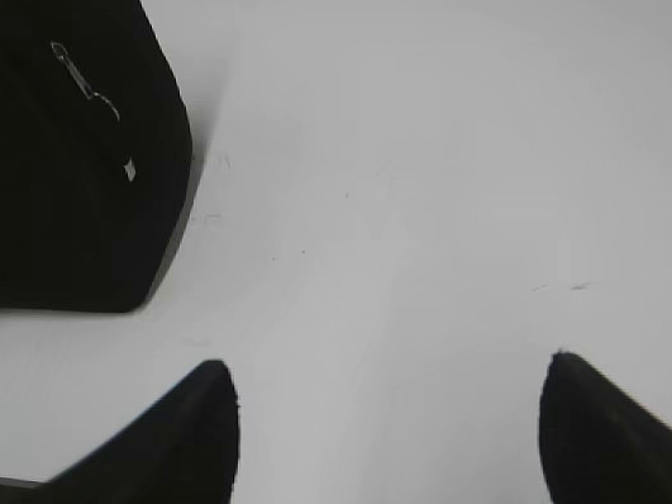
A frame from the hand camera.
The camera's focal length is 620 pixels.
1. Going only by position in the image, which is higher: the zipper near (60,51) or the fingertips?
The zipper near (60,51)
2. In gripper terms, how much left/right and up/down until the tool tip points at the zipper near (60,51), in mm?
Left 161 mm; up 47 mm
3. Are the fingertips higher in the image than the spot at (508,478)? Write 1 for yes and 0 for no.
1
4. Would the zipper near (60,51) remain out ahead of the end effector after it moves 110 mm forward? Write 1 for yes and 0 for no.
1
